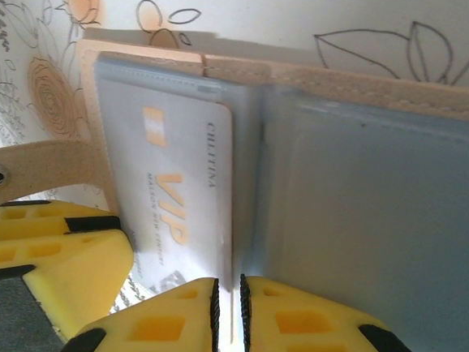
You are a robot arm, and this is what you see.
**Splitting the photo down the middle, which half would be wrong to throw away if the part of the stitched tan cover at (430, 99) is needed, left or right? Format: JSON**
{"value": "right"}

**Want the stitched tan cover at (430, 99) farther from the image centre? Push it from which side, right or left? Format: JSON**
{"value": "left"}

